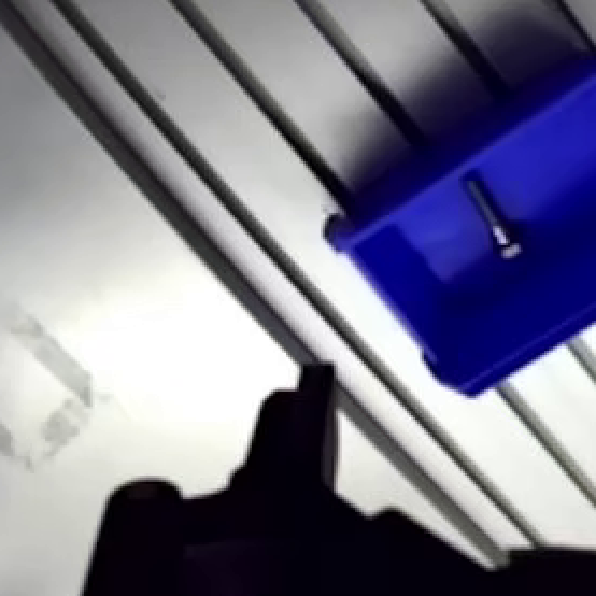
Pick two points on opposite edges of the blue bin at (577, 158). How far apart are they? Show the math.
Actual size: about 11.1 cm
Edges: (465, 127), (591, 322)
Apparent size = sqrt((591 - 465)^2 + (322 - 127)^2) = 232 px
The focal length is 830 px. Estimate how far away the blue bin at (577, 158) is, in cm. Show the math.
Distance from the camera = focal length * actual size / apparent size = 830 * 11.1 / 232 = 39.7 cm
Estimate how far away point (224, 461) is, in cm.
49.0
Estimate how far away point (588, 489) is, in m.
0.523
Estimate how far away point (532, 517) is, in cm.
52.2
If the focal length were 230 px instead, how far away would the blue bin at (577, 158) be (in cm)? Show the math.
Distance from the camera = focal length * actual size / apparent size = 230 * 11.1 / 232 = 11.0 cm
